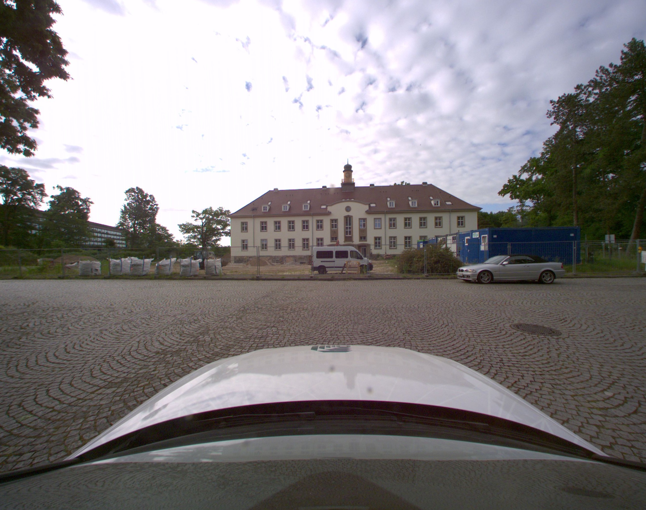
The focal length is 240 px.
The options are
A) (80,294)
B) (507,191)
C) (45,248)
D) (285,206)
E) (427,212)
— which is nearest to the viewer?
(80,294)

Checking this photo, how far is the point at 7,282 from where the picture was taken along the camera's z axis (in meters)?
15.0

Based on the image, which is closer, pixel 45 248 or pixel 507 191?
pixel 507 191

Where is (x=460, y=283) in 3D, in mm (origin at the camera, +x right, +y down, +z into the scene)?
(6117, 1366, 11106)

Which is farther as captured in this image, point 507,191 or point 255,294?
point 507,191

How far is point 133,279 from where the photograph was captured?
1590 cm

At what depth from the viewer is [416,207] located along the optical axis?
4823cm

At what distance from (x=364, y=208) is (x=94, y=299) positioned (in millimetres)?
44387

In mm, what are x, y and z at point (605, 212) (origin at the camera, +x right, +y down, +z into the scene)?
(30197, -4457, 26227)

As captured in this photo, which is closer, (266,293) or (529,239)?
(266,293)

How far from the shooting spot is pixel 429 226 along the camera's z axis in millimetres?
47602

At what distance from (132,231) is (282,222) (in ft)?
168

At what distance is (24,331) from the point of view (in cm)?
528

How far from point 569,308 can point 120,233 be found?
3818 inches

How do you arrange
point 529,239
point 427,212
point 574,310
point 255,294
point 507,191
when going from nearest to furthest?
point 574,310
point 255,294
point 529,239
point 427,212
point 507,191

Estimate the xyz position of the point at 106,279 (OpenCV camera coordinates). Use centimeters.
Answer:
(-1475, 173, 1613)

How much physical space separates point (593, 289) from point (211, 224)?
263 feet

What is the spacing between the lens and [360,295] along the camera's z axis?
8528 millimetres

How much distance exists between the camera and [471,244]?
62.6ft

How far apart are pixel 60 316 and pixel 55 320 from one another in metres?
0.39

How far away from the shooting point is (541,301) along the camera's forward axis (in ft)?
23.6

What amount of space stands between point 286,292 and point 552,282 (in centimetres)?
1183

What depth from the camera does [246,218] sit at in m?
51.1
